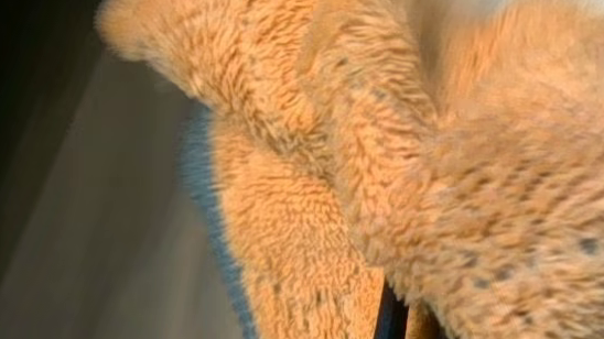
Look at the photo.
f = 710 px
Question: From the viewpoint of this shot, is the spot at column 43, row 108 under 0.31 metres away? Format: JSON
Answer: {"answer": true}

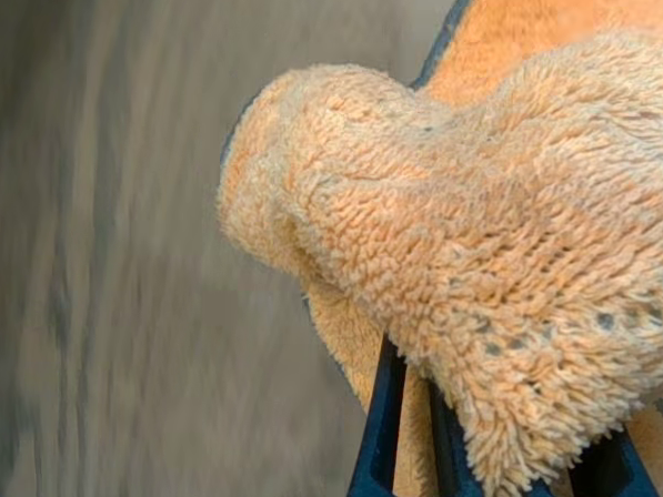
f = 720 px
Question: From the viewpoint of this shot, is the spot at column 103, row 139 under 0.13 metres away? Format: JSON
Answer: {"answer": false}

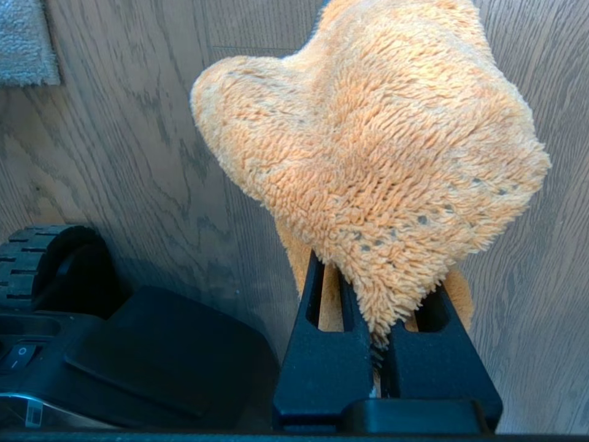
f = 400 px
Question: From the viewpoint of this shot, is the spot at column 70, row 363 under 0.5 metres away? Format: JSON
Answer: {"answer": true}

